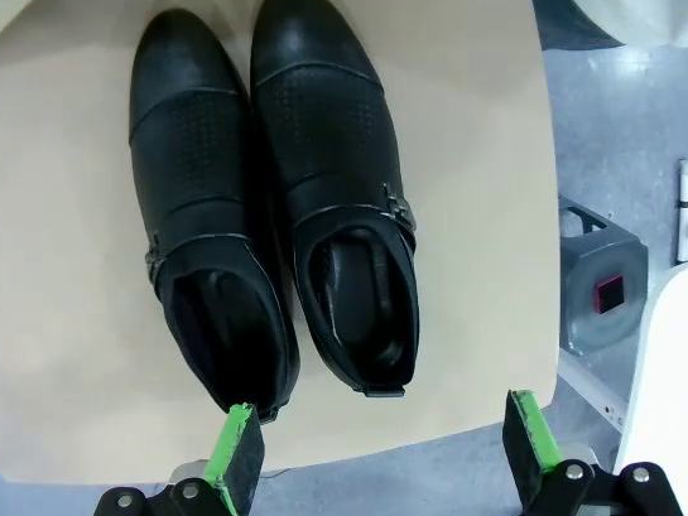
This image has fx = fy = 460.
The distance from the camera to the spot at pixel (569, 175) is 127.7cm.
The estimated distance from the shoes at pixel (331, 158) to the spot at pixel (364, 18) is 12.8cm.
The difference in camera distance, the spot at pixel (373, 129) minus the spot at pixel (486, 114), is -5.4cm.
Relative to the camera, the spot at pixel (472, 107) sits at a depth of 32.4cm.
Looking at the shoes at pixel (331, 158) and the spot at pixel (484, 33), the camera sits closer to the shoes at pixel (331, 158).
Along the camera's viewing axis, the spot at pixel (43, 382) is 34.1cm out.
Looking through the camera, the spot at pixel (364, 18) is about 29.9cm away.
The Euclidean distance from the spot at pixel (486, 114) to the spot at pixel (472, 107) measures 1.2cm.
